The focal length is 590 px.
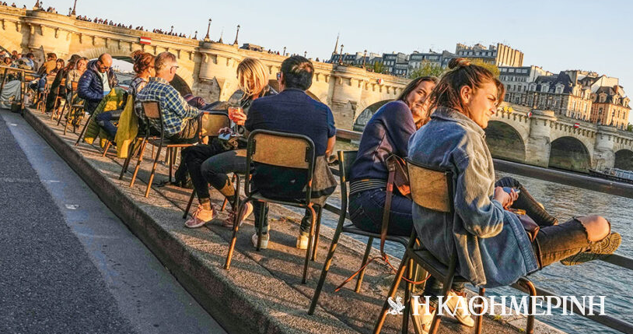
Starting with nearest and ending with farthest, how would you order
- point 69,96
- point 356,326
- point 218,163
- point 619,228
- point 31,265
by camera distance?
point 356,326 < point 31,265 < point 218,163 < point 69,96 < point 619,228

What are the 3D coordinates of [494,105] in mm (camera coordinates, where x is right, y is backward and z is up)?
(651, -2153, 224)

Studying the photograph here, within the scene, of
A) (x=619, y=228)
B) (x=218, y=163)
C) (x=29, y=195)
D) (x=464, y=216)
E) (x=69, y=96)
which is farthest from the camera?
(x=619, y=228)

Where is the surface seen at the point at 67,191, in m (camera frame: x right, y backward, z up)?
(-2.00, -4.73, -0.20)

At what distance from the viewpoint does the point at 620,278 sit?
10.4m

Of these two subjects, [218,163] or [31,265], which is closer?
[31,265]

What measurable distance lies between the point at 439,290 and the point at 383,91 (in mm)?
39599

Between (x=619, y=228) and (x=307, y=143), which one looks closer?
(x=307, y=143)

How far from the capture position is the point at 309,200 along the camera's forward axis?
292 centimetres

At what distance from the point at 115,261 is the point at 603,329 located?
5815mm

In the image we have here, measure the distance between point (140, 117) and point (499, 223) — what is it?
11.4 ft

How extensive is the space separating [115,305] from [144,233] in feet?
3.65

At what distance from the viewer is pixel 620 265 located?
245cm

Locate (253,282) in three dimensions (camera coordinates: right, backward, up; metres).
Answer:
(-0.28, -2.61, -0.51)

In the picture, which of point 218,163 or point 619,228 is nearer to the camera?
point 218,163

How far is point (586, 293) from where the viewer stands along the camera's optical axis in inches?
354

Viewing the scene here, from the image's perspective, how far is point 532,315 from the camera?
6.61 feet

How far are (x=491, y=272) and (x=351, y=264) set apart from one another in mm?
1468

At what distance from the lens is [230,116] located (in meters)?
3.97

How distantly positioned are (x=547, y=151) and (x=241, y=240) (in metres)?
50.4

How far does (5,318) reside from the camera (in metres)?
2.14

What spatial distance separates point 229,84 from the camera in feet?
107

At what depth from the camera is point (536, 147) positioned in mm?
49648
